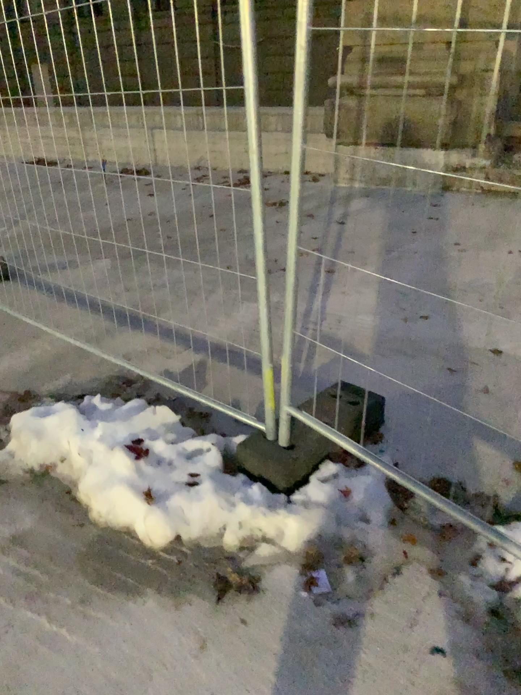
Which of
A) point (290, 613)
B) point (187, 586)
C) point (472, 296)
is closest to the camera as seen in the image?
point (290, 613)

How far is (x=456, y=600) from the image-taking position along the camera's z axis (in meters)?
1.64

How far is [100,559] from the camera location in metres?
1.84

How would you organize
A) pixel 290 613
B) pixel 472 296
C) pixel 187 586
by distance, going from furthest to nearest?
pixel 472 296
pixel 187 586
pixel 290 613

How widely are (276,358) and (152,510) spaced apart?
669 millimetres

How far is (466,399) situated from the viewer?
8.78 ft

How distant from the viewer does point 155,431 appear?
7.50 ft

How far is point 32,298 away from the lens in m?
3.33

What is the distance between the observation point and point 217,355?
121 inches

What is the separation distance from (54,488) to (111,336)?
949 millimetres

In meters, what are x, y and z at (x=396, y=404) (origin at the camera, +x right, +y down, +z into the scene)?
(0.62, 0.29, 2.61)

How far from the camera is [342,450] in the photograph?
87.5 inches

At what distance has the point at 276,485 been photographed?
206 centimetres

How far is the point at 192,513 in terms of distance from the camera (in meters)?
1.93

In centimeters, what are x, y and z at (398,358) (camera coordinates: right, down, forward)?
(73, 10, 302)

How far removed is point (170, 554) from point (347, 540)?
569 mm

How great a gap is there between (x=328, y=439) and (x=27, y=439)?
1270 millimetres

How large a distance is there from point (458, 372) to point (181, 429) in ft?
4.66

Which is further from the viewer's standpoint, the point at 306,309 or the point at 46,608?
the point at 306,309

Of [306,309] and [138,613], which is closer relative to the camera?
[138,613]

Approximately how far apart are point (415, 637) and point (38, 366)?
236 centimetres

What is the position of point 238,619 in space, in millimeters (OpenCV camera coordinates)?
(-58, 786, 1615)
